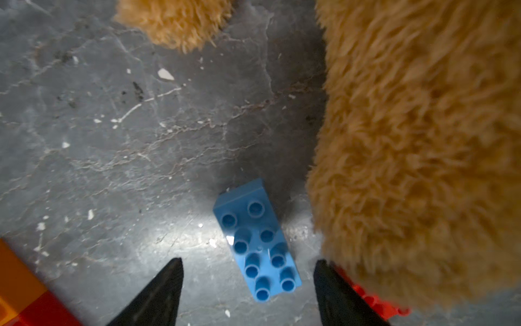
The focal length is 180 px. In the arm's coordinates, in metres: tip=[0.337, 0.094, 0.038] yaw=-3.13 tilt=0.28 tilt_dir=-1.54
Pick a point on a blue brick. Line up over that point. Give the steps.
Blue brick: pixel (257, 242)
Going straight down, the gripper lands at: (253, 256)
Gap right in the image ≈ 0.002 m
Gap up in the image ≈ 0.007 m
Image right, in the arm's axes = (cos(yaw), sin(yaw)) = (cos(-3.13), sin(-3.13)) = (-1.000, -0.012)
Image up, in the arm's axes = (-sin(yaw), cos(yaw)) = (0.012, -1.000)
Move = gap right × image right + gap up × image up = 0.002 × (-1.000, -0.012) + 0.007 × (0.012, -1.000) = (-0.002, -0.007) m
Goal = tip + move = (0.337, 0.094) + (-0.002, -0.007) = (0.335, 0.087) m
Length of the move = √((-0.002)² + (-0.007)²) = 0.007 m
Lined up already (within 0.02 m)? 0.007 < 0.02, so yes
